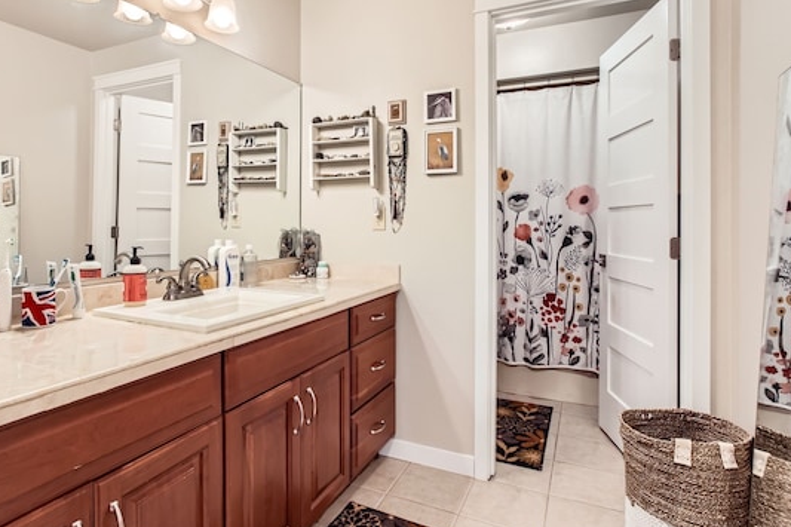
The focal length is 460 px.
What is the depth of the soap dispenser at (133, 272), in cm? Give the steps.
Opposite edges: (135, 246), (134, 306)
True size ~ 21.7 cm
Size in the image = sqrt((135 - 134)**2 + (306 - 246)**2) = 60 px
Distance = focal length * true size / size in the image = 460 * 21.7 / 60 = 166.4 cm
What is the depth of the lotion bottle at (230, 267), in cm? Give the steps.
Opposite edges: (228, 240), (228, 287)
True size ~ 21.4 cm
Size in the image = 287 - 240 = 47 px
Distance = focal length * true size / size in the image = 460 * 21.4 / 47 = 209.4 cm
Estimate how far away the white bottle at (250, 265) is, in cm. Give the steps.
Opposite edges: (249, 244), (250, 286)
True size ~ 20.5 cm
Size in the image = sqrt((250 - 249)**2 + (286 - 244)**2) = 42 px
Distance = focal length * true size / size in the image = 460 * 20.5 / 42 = 224.5 cm
